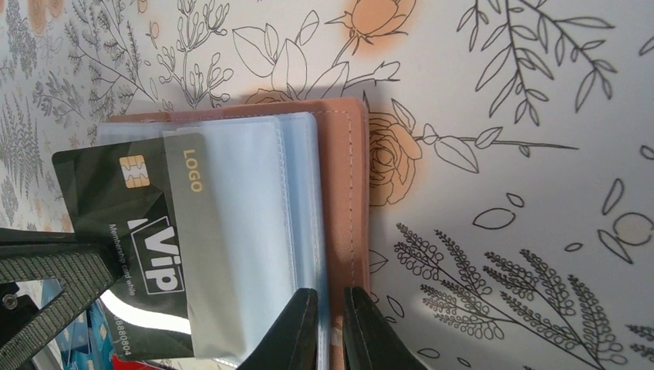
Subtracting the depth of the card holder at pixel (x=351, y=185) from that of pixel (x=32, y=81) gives one hundred seventy-six millimetres.
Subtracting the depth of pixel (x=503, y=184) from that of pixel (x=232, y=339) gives fifty-one millimetres.
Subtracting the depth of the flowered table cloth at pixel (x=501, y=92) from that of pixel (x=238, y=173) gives thirty-four millimetres.
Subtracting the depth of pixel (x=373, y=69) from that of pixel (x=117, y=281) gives thirty-nine millimetres.
